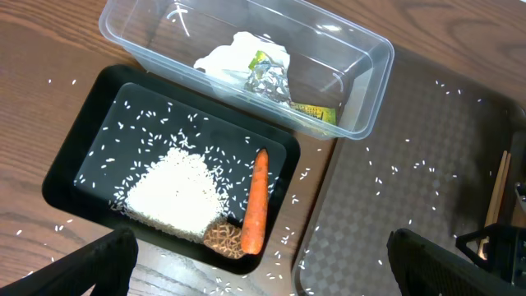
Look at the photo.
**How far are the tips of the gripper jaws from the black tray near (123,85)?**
Around 35 centimetres.

